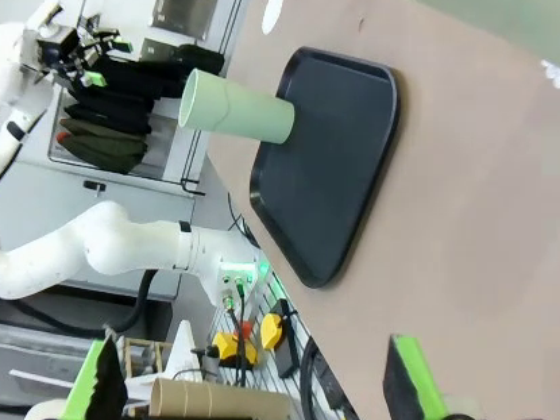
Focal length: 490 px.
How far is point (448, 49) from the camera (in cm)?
41.0
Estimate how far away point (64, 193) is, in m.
4.336
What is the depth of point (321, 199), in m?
0.596
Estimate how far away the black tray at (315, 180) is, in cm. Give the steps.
Physical span ≈ 26.5 cm
Opposite edges: (288, 261), (354, 60)
Span in the image = √((354 - 288)² + (261 - 60)²) = 212 px
Distance = focal length · physical span / span in the image = 490 · 26.5 / 212 = 61.2 cm
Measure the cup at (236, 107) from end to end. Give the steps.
Physical span ≈ 16.9 cm
Opposite edges: (183, 97), (293, 118)
Span in the image = √((293 - 183)² + (118 - 97)²) = 112 px
